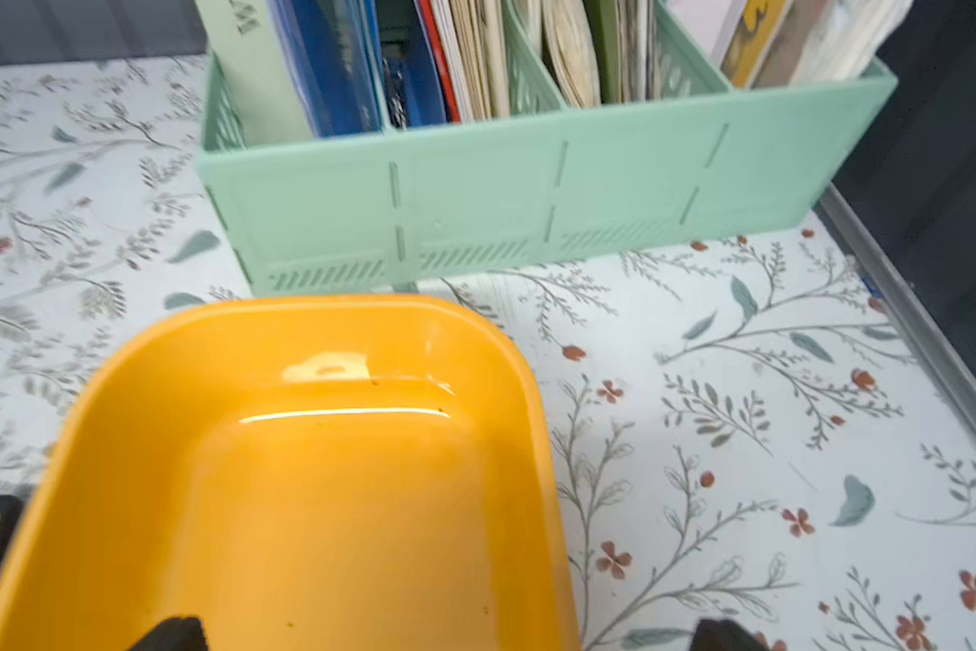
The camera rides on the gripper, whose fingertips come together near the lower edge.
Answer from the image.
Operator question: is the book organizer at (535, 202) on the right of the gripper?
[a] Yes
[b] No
a
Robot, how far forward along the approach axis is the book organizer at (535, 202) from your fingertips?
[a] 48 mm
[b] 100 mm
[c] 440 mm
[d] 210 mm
d
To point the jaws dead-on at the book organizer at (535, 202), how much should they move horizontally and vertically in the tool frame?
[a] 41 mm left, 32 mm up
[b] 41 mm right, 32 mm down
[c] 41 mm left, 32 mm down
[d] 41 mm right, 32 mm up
d
